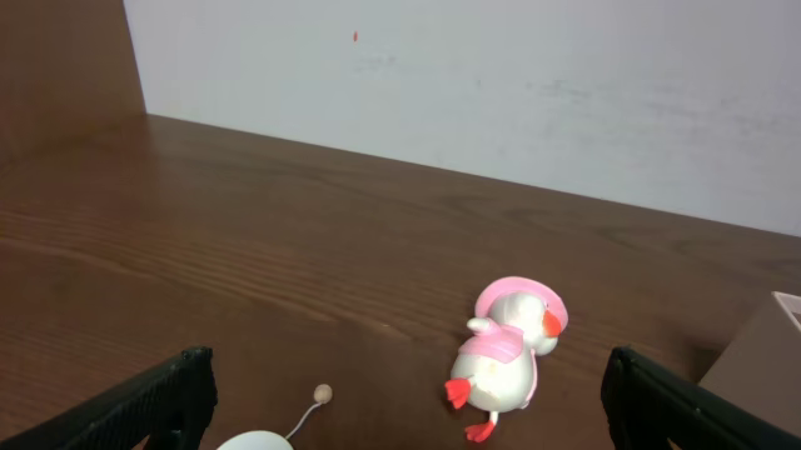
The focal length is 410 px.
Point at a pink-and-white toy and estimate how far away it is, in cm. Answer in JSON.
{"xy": [518, 323], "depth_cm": 28.7}
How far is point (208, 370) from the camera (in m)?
0.10
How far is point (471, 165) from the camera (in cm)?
61.1
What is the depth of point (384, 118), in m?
0.60
